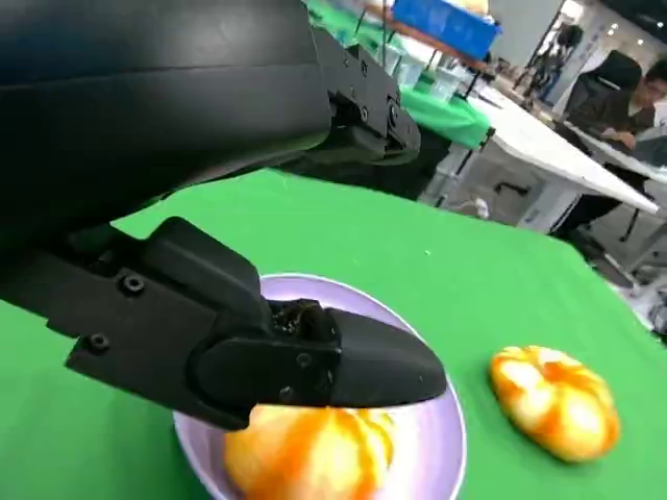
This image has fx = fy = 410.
nearest pick (pixel (168, 343), pixel (375, 422)) = pixel (168, 343)
nearest pick (pixel (375, 221), pixel (577, 255)) = pixel (375, 221)
nearest pick (pixel (136, 474), pixel (489, 131)) = pixel (136, 474)
distance between pixel (577, 255) and pixel (168, 343) = 30 inches
pixel (497, 43) distance to camera = 45 inches
